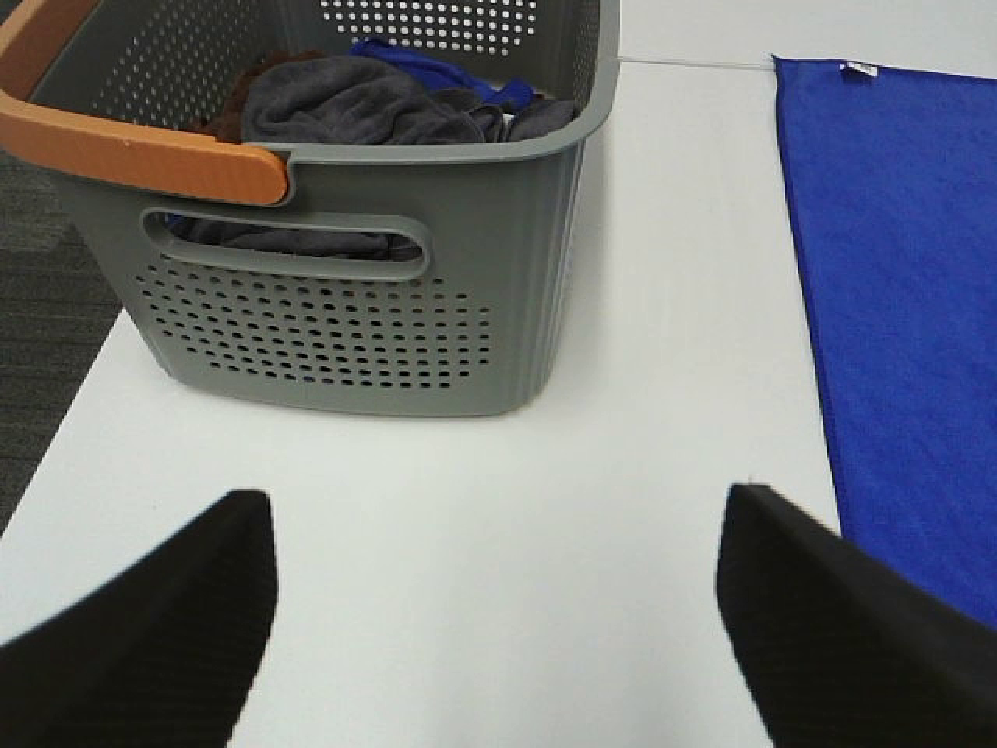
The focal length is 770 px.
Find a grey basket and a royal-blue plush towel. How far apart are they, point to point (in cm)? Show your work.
Grey basket: pixel (444, 334), depth ≈ 36.6 cm
Royal-blue plush towel: pixel (888, 151), depth ≈ 60.4 cm
Difference across the image ≈ 36.0 cm
Depth difference = 60.4 - 36.6 = 23.8 cm
Distance = √(difference across the image² + depth difference²) = √(36.0² + 23.8²) = 43.2 cm
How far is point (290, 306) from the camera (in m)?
0.354
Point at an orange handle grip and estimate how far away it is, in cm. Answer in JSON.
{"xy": [144, 156], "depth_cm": 28.5}
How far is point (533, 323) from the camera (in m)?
0.373
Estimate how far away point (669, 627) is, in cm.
35.8
